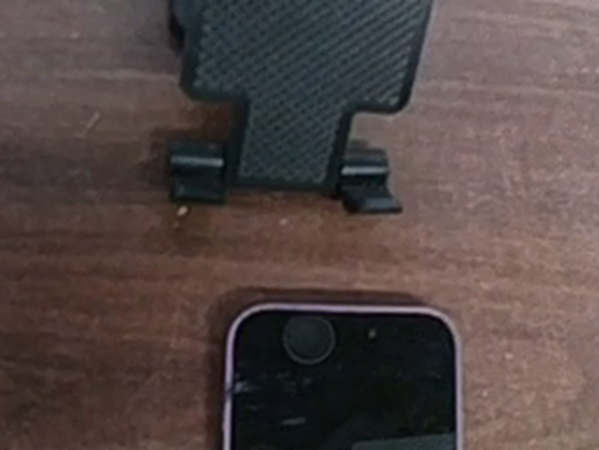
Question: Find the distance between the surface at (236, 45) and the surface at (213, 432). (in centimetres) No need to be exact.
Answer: 11 cm.

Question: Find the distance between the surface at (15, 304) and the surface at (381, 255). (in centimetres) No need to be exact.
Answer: 11 cm.

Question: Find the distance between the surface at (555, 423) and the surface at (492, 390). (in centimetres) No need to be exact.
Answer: 3 cm.

